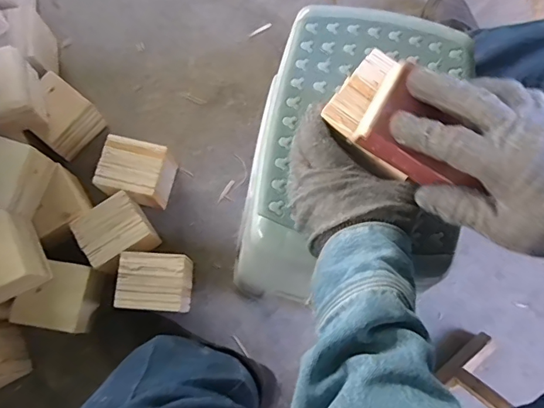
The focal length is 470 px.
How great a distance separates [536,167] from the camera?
1.000 feet

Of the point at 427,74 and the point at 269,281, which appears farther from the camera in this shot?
the point at 269,281

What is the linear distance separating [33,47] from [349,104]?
611 mm

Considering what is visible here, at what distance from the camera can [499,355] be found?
28.49 inches

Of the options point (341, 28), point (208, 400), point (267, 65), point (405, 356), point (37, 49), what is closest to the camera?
point (405, 356)

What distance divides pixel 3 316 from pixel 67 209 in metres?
0.187

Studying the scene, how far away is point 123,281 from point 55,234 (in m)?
0.133

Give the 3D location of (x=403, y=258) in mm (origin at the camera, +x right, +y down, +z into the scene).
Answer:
(103, 42, 363)

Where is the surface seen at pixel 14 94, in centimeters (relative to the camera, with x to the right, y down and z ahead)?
(-36.6, -15.6, 66.4)

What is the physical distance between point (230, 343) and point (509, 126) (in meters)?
0.533

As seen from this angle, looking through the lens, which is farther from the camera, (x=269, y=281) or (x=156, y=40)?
(x=156, y=40)

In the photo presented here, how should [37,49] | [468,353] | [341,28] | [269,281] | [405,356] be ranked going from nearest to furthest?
[405,356] < [341,28] < [269,281] < [468,353] < [37,49]

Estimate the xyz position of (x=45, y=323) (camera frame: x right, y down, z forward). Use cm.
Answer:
(-32.4, 17.2, 66.7)

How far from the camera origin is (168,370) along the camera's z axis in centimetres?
53.4

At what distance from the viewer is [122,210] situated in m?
0.689

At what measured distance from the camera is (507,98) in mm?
344

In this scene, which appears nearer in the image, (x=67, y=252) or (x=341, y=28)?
(x=341, y=28)

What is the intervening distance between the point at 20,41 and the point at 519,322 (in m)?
0.928

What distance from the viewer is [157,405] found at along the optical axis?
32.2 centimetres

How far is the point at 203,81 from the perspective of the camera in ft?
2.759

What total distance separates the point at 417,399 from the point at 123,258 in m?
0.494

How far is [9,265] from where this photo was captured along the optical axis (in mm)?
603

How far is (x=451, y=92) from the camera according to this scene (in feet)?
1.120
